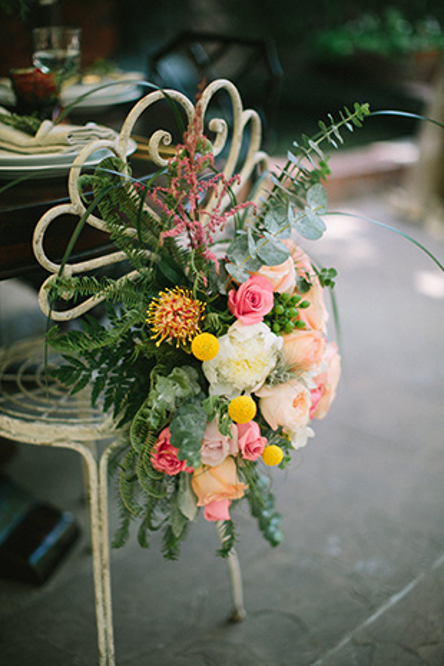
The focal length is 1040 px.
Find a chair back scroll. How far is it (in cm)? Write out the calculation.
Location: (219, 136)
Endpoints: (39, 294), (239, 102)
Apparent span = √((239 - 39)² + (294 - 102)²) = 277 px
Actual span ≈ 39.7 cm
Distance from the camera = focal length · actual span / apparent span = 1040 · 39.7 / 277 = 149.1 cm
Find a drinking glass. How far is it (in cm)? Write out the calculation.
Location: (58, 50)
Endpoints: (45, 27), (70, 76)
Apparent span = √((70 - 45)² + (76 - 27)²) = 55 px
Actual span ≈ 10.1 cm
Distance from the camera = focal length · actual span / apparent span = 1040 · 10.1 / 55 = 191.0 cm
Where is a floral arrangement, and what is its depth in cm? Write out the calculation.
Location: (208, 335)
Endpoints: (174, 555), (199, 116)
Apparent span = √((199 - 174)² + (555 - 116)²) = 440 px
Actual span ≈ 57.4 cm
Distance from the camera = focal length · actual span / apparent span = 1040 · 57.4 / 440 = 135.7 cm
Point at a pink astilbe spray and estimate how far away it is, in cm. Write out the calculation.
Location: (195, 192)
Endpoints: (198, 100), (205, 258)
Apparent span = √((205 - 198)² + (258 - 100)²) = 158 px
Actual span ≈ 20.2 cm
Distance from the camera = focal length · actual span / apparent span = 1040 · 20.2 / 158 = 133.0 cm
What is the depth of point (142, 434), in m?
1.37
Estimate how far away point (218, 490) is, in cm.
137.3
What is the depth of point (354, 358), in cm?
272.5
